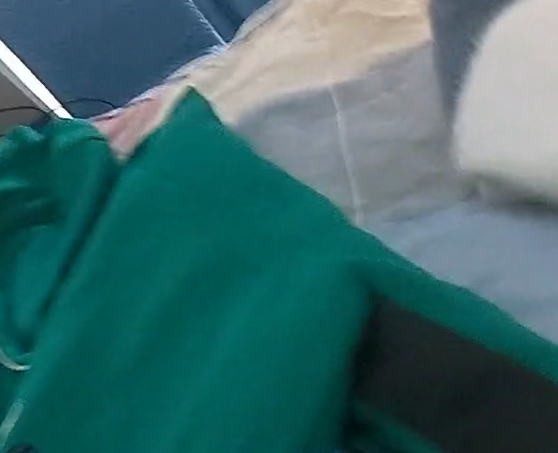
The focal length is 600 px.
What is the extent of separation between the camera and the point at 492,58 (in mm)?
250

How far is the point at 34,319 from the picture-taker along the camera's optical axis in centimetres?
35.3

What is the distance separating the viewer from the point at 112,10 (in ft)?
3.651

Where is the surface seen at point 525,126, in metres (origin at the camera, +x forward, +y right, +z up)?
(0.223, 0.098, 0.041)

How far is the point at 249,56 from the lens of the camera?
515mm

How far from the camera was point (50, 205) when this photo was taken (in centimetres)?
46.5

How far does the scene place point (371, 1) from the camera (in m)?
0.434

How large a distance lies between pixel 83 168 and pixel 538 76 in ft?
1.056

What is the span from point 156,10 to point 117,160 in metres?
0.796

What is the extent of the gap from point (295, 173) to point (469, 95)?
0.128 metres

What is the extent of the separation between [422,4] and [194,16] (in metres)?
0.812

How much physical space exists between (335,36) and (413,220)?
8.54 inches

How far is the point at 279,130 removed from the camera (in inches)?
15.47

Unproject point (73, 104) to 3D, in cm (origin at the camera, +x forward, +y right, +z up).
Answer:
(120.6, -42.3, 26.8)

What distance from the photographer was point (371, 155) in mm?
316

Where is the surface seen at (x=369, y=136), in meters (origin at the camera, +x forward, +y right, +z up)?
(0.327, 0.050, 0.050)

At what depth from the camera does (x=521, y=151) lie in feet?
0.722
